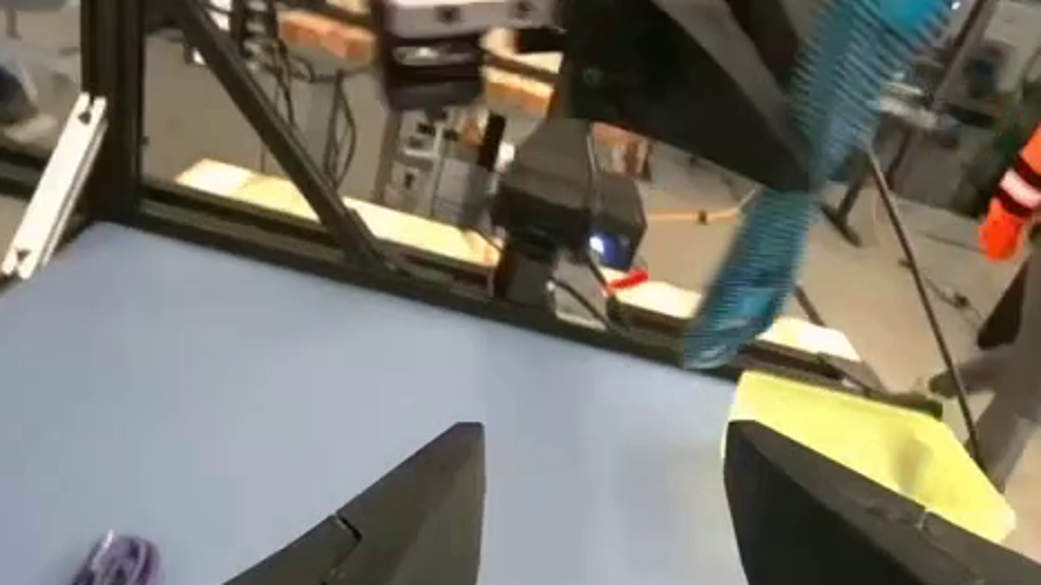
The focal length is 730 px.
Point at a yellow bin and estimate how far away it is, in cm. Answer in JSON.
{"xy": [894, 443], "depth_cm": 61.3}
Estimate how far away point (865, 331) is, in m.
2.94
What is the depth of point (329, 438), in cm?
46.0
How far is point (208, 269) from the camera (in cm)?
58.6
